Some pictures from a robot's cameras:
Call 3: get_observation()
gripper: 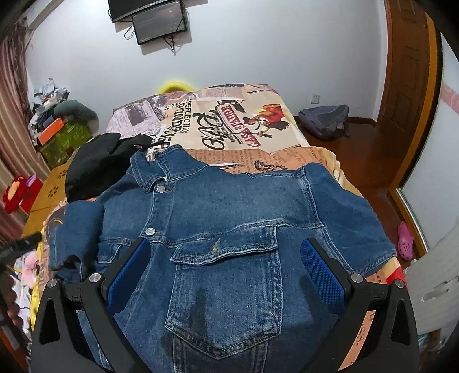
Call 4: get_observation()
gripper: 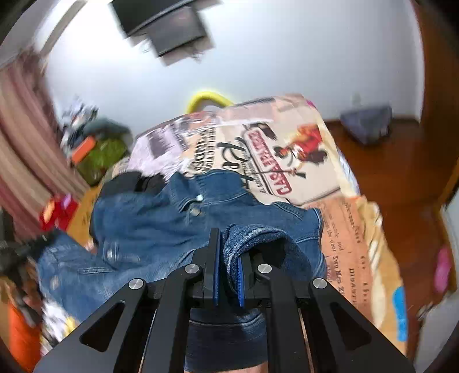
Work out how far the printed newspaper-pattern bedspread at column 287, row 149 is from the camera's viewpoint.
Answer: About 507 mm from the camera.
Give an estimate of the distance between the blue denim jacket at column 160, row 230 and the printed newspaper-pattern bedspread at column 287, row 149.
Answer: roughly 410 mm
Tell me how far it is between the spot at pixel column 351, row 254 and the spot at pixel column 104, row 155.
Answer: Looks like 1862 mm.
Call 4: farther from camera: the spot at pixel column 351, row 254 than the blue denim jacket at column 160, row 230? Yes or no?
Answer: No.
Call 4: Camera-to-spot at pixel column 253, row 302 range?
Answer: It's roughly 61 mm from the lens.
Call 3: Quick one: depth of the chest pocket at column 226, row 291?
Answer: Close to 153 mm.
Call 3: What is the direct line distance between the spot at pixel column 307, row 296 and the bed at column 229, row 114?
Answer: 612 mm
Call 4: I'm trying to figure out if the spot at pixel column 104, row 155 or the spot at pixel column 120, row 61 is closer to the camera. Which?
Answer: The spot at pixel column 120, row 61 sits closer.
